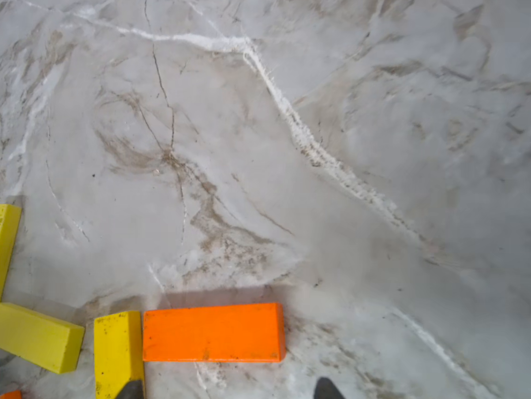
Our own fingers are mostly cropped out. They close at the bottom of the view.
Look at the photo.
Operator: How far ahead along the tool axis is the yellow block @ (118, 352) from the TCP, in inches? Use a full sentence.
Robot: The forward offset of the yellow block @ (118, 352) from the gripper's fingertips along the approach axis is 3.3 inches.
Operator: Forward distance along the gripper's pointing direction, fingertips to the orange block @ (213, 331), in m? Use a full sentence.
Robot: The approach depth from the fingertips to the orange block @ (213, 331) is about 0.074 metres.
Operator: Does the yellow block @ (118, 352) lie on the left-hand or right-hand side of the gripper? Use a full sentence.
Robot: Relative to the end effector, the yellow block @ (118, 352) falls on the left.
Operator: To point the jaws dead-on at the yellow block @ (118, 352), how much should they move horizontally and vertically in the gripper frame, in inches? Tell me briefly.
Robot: It's 2.9 inches to the left and 3.0 inches down.
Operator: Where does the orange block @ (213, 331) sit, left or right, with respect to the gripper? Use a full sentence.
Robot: Relative to my fingers, the orange block @ (213, 331) is on my left.
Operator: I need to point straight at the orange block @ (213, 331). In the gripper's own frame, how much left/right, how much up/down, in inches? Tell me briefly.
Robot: It's 0.4 inches to the left and 2.0 inches down.
